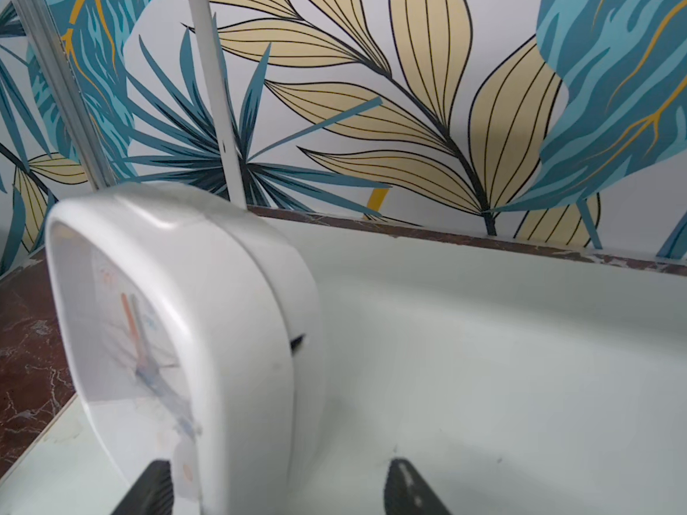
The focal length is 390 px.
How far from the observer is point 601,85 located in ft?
1.432

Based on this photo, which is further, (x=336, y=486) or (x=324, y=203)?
(x=324, y=203)

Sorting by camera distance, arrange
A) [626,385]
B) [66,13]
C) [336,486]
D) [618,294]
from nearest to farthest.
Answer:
[336,486] → [626,385] → [618,294] → [66,13]

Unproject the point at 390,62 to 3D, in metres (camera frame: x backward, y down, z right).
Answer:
(-0.468, -0.210, 0.050)

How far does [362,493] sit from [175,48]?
1.883 feet

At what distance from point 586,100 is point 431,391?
40.2 centimetres

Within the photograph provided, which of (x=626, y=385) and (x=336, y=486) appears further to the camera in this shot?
(x=626, y=385)

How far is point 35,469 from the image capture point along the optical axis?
13.3 cm

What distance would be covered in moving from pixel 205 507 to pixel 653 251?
57.1 centimetres

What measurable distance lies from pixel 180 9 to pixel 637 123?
53.5 cm

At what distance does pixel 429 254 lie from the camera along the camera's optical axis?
22.8 centimetres

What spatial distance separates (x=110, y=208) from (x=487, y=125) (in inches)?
18.32

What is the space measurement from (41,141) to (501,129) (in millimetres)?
682

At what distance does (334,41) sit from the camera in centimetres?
46.9

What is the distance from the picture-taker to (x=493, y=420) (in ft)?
0.507

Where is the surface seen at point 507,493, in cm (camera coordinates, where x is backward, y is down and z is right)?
(-13.6, 6.9, 5.0)

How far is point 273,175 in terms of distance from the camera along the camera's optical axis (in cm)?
59.0

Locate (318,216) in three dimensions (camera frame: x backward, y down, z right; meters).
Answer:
(-0.565, -0.055, -0.040)

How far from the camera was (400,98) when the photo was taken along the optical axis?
19.21 inches

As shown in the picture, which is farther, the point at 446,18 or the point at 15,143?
the point at 15,143

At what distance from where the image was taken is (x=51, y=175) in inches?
23.63

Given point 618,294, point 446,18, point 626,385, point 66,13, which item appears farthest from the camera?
point 66,13

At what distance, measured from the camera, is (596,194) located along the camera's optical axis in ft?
1.621
